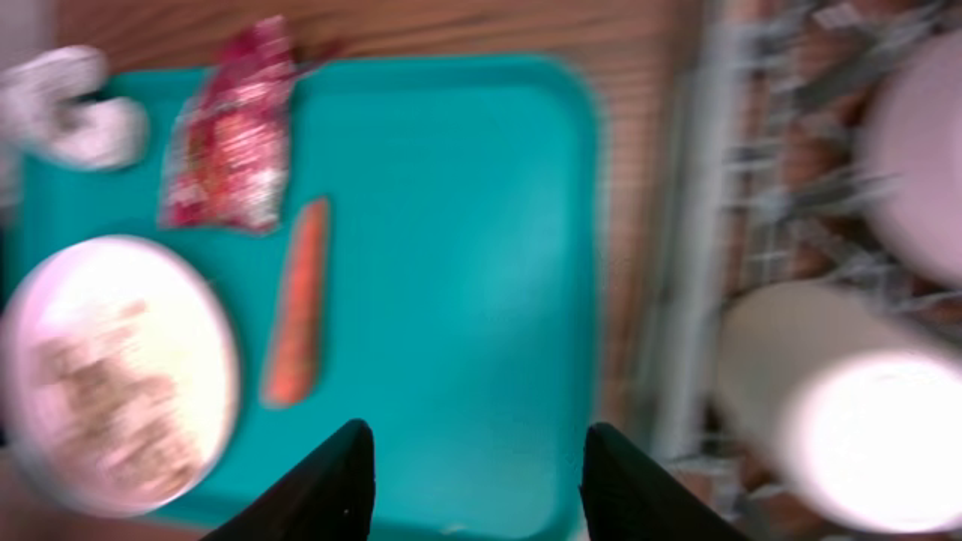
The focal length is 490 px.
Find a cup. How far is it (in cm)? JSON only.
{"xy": [857, 406], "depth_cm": 14.3}
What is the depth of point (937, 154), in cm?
17.9
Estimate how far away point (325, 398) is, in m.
0.318
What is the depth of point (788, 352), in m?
0.169
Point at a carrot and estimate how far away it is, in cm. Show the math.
Location: (296, 302)
Edge pixels: (285, 405), (325, 197)
Apparent size = √((325 - 285)² + (405 - 197)²) = 212 px
Actual size ≈ 13.1 cm
Distance = focal length · actual size / apparent size = 490 · 13.1 / 212 = 30.3 cm
